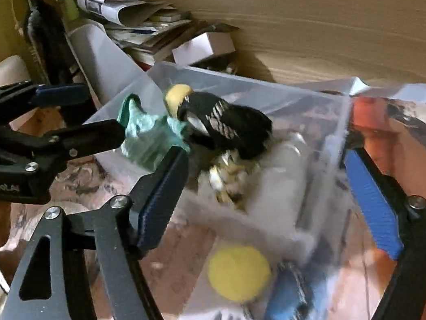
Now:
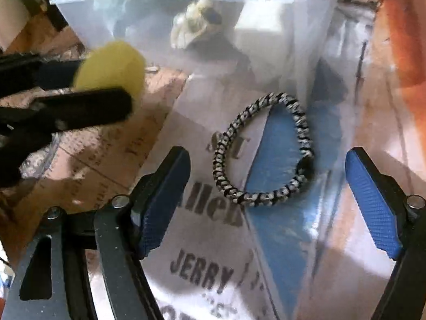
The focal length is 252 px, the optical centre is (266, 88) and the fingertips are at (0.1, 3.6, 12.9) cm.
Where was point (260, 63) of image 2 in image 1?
[273, 235]
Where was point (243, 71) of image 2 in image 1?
[258, 240]
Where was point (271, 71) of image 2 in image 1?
[282, 242]
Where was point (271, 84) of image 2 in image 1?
[280, 253]
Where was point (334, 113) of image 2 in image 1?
[323, 273]
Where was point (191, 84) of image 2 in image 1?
[216, 243]
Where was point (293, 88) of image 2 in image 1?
[296, 255]
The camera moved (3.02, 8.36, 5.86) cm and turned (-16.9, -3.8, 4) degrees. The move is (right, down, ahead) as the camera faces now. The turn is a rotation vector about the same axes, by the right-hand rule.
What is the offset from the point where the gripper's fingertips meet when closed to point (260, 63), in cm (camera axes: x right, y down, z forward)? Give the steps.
Match in image 1: (273, 235)
Lens distortion: too large to triangulate
Estimated depth ≈ 13.8 cm
Right of the camera = (x − centre x) × depth / focal length = (260 − 266) × 13.8 / 252 = -0.3 cm
Down from the camera = (y − centre y) × depth / focal length = (63 − 88) × 13.8 / 252 = -1.4 cm
From the fingertips = (right, down, depth) − fingertips = (-0.3, -1.4, 13.8) − (0.1, 3.6, 12.9) = (-0.4, -5.0, 0.9) cm
Is that point where the fingertips would close? no
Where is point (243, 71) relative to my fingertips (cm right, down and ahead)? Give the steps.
Match in image 1: (258, 240)
Lens distortion: too large to triangulate
Estimated depth ≈ 15.1 cm
Right of the camera = (x − centre x) × depth / focal length = (243 − 266) × 15.1 / 252 = -1.4 cm
Down from the camera = (y − centre y) × depth / focal length = (71 − 88) × 15.1 / 252 = -1.0 cm
From the fingertips = (right, down, depth) − fingertips = (-1.4, -1.0, 15.1) − (0.1, 3.6, 12.9) = (-1.5, -4.6, 2.2) cm
Is that point where the fingertips would close? no
